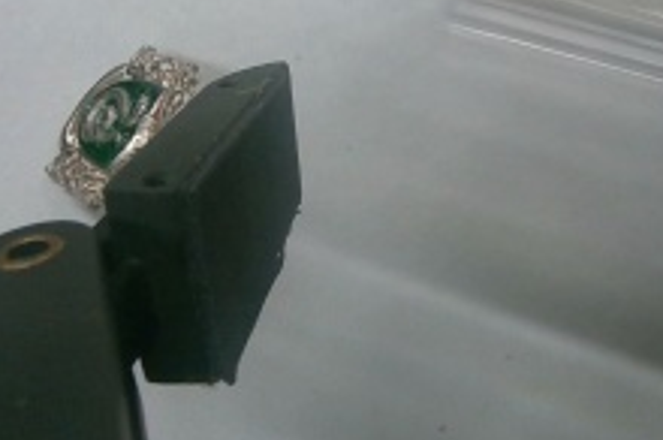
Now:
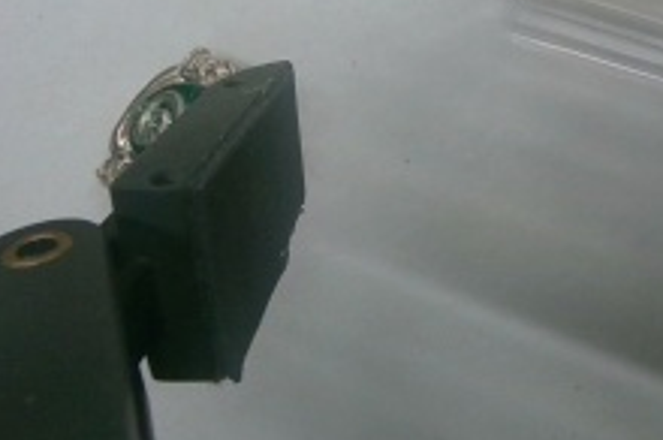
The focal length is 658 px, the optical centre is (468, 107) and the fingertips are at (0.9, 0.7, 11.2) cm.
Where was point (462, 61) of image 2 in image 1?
[403, 52]
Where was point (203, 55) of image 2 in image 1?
[149, 53]
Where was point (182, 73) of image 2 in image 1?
[129, 71]
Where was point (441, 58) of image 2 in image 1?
[383, 50]
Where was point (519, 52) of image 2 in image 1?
[461, 43]
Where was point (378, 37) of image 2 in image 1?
[322, 31]
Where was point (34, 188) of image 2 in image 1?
out of view
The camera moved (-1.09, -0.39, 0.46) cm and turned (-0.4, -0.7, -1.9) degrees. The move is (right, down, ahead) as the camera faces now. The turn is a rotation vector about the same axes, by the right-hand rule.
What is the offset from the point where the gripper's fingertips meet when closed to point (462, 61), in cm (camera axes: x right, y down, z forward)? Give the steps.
In image 1: (403, 52)
Lens distortion: small
Without the rotation = (403, 52) rotated by (0.4, 0.7, 1.9) degrees = (413, 45)
Disparity in x = 413 - 462 = -49 px
Pixels from centre = 413 - 468 = -55 px
Depth = (focal length · move right - pixels from centre · move ahead) / disparity = (658 · (-1.09) - (-55) · 0.46) / (-49) = (-717.22 - (-25.3)) / (-49) = -691.92 / (-49) = 14.1 cm
Right of the camera = (x - centre x) · depth / focal length = (462 - 468) · 14.1 / 658 = -0.1 cm
Down from the camera = (y - centre y) · depth / focal length = (61 - 107) · 14.1 / 658 = -1.0 cm
Offset = (right, down, depth) - fingertips = (-0.1, -1.0, 14.1) - (0.9, 0.7, 11.2) = (-1.0, -1.7, 2.9) cm
Between the fingers? no
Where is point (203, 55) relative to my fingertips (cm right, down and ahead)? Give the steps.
In image 1: (149, 53)
Lens distortion: small
Without the rotation = (149, 53) rotated by (0.4, 0.7, 1.9) degrees = (161, 38)
Disparity in x = 161 - 203 = -42 px
Pixels from centre = 161 - 468 = -307 px
Depth = (focal length · move right - pixels from centre · move ahead) / disparity = (658 · (-1.09) - (-307) · 0.46) / (-42) = (-717.22 - (-141.22)) / (-42) = -576 / (-42) = 13.7 cm
Right of the camera = (x - centre x) · depth / focal length = (203 - 468) · 13.7 / 658 = -5.5 cm
Down from the camera = (y - centre y) · depth / focal length = (55 - 107) · 13.7 / 658 = -1.1 cm
Offset = (right, down, depth) - fingertips = (-5.5, -1.1, 13.7) - (0.9, 0.7, 11.2) = (-6.4, -1.8, 2.5) cm
Between the fingers? no
